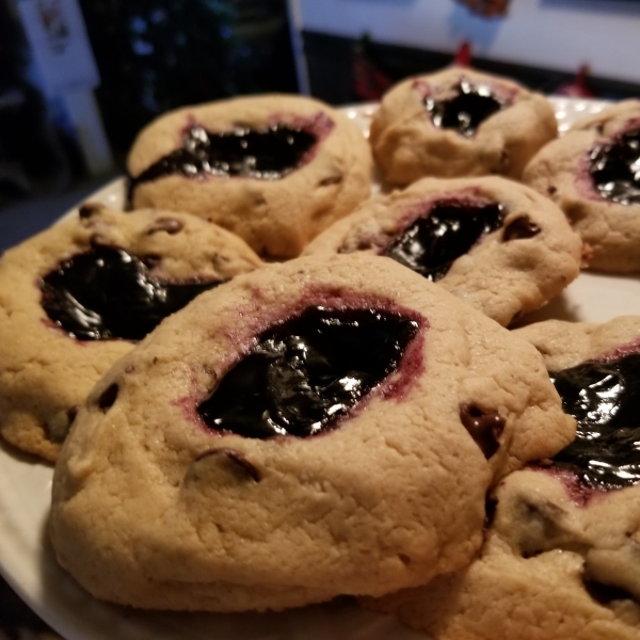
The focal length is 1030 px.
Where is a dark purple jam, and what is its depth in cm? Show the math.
Position in the image: (308, 373)
Edges: (206, 422), (413, 320)
Size in the image = √((413 - 206)² + (422 - 320)²) = 231 px
True size ≈ 3.6 cm
Depth = focal length × true size / size in the image = 1030 × 3.6 / 231 = 16.1 cm
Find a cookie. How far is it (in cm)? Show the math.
Position in the image: (298, 443)
Edges: (50, 520), (545, 370)
Size in the image = √((545 - 50)² + (520 - 370)²) = 517 px
True size ≈ 7.8 cm
Depth = focal length × true size / size in the image = 1030 × 7.8 / 517 = 15.5 cm
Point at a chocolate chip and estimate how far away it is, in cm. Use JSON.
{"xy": [235, 460], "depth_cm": 14.9}
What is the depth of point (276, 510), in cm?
14.6
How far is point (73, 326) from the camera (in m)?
0.20
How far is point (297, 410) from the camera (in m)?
0.16
